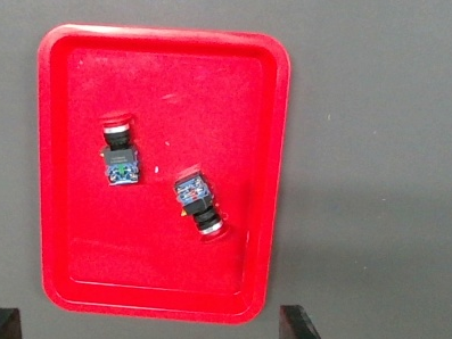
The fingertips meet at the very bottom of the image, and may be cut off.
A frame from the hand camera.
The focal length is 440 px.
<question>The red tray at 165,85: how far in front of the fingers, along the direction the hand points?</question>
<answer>339mm.</answer>
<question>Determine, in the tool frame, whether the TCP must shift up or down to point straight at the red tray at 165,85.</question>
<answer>Up.</answer>
